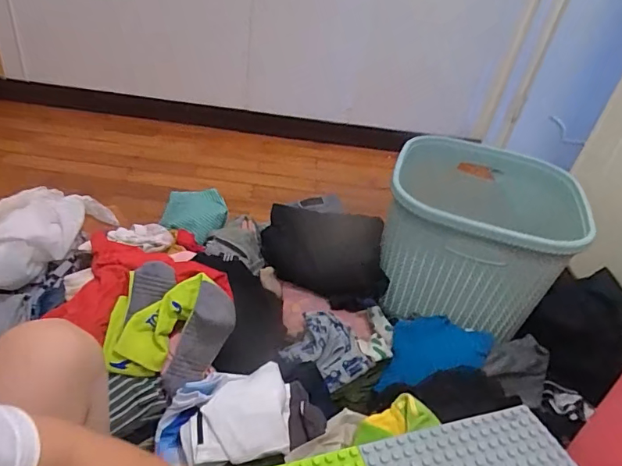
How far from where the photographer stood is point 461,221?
919 millimetres

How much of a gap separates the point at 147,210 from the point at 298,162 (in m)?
0.65

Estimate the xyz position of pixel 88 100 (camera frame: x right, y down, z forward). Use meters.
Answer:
(-0.950, -0.568, 1.870)

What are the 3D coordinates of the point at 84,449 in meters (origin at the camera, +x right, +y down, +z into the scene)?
(-0.182, 0.174, 0.351)

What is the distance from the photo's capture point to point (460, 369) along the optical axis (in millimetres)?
866

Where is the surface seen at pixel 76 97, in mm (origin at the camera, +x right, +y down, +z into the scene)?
(-1006, -584, 1876)

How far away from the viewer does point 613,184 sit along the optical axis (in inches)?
47.50

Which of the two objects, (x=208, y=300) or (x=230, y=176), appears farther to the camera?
(x=230, y=176)

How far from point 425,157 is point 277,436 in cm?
81.9

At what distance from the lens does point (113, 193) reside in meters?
1.47

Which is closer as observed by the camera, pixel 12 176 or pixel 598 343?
pixel 598 343

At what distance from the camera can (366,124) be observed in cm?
204.7

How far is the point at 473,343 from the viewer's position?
91.4 centimetres

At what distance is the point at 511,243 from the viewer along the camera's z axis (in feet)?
3.02

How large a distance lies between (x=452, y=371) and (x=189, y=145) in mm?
1309

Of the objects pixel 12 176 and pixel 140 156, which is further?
pixel 140 156

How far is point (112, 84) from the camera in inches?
71.55

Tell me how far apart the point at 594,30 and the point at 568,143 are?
1.379 ft

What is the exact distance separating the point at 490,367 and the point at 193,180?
109.5 centimetres

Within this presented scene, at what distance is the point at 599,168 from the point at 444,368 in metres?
0.74

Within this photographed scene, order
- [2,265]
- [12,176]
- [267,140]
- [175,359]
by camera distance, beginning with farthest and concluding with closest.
[267,140], [12,176], [2,265], [175,359]

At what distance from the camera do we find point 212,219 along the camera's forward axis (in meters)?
1.26

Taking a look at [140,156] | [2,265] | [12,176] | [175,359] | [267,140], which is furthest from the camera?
[267,140]
